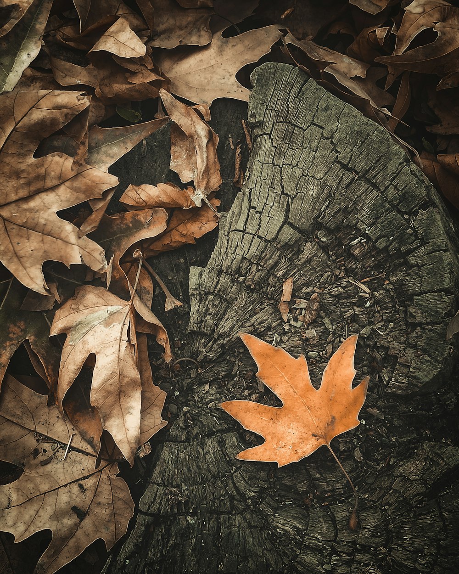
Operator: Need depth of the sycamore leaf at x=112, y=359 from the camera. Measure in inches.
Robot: 10.4 inches.
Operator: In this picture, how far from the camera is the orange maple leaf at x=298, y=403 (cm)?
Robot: 26.0 centimetres.
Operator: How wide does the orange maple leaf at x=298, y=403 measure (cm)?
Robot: 9.0 centimetres.
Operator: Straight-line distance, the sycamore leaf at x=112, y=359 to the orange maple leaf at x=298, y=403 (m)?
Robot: 0.115 metres.
